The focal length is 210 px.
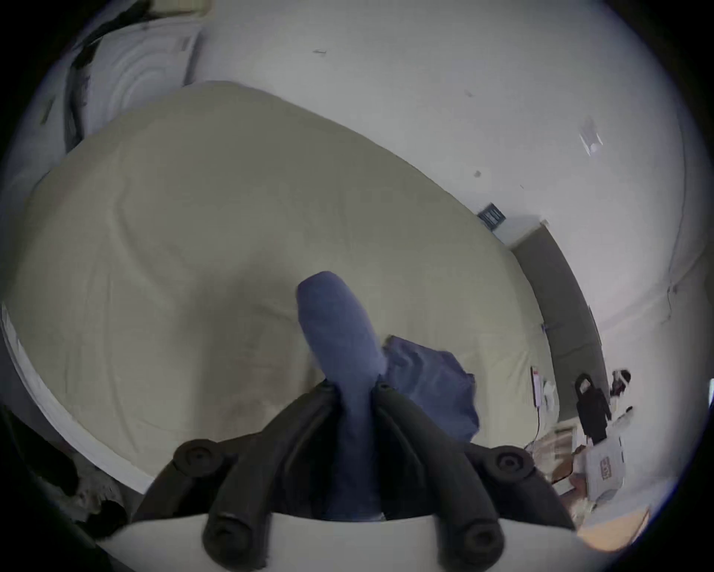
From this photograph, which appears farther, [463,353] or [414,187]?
[414,187]

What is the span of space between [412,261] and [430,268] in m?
0.060

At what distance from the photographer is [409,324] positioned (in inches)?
14.18

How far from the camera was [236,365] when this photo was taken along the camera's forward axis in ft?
0.670

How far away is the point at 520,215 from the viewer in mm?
1044

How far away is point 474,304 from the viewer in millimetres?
517

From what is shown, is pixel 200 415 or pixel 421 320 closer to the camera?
pixel 200 415

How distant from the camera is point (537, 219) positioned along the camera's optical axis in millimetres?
1030

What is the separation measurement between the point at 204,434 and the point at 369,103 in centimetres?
112.6

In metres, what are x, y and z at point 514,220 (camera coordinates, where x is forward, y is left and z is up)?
(1.082, -1.019, 0.434)

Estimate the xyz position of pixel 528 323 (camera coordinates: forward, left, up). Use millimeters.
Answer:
(695, -727, -156)

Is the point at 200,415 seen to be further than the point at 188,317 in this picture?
No

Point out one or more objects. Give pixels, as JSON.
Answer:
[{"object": "blue cloth", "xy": [340, 334]}]

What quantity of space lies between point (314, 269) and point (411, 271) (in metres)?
0.216

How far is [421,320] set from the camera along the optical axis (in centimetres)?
38.0

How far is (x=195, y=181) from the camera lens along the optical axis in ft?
0.914

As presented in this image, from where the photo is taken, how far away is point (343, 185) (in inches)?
19.06

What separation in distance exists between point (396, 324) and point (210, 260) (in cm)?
30.3
